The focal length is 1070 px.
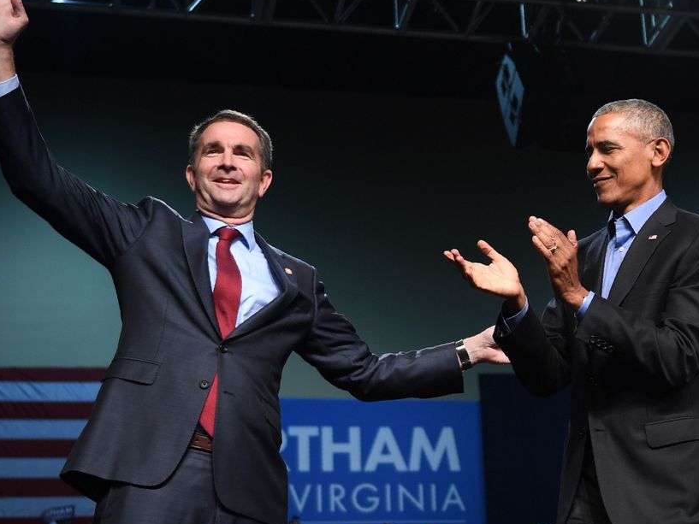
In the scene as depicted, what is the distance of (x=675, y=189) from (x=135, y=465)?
34.9ft

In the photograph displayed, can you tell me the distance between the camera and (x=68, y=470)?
183 centimetres

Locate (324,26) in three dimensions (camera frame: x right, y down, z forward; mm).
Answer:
(-199, -1876, 8559)

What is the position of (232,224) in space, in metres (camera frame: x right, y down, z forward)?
(-0.25, -0.08, 2.23)

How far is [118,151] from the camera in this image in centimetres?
1057

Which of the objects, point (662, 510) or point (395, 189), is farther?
point (395, 189)

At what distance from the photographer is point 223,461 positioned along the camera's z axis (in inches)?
73.3

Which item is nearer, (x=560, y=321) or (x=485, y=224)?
(x=560, y=321)

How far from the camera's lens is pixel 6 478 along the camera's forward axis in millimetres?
9306

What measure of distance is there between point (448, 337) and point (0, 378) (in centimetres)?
435

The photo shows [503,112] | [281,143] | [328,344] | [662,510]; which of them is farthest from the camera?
[281,143]

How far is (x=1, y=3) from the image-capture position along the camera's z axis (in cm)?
198

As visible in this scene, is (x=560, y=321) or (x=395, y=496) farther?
(x=395, y=496)

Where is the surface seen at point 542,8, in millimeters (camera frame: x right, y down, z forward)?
(1534, -2018, 8605)

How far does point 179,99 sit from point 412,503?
465 cm

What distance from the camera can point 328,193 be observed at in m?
11.0

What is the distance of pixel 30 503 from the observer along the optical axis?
365 inches

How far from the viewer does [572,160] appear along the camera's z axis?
1159cm

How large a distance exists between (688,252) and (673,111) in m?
10.4

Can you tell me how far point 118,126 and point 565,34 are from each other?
14.5 feet

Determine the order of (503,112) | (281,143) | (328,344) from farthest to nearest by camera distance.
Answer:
(281,143), (503,112), (328,344)

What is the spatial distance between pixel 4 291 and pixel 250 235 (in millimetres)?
8390

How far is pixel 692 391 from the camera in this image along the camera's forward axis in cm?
207
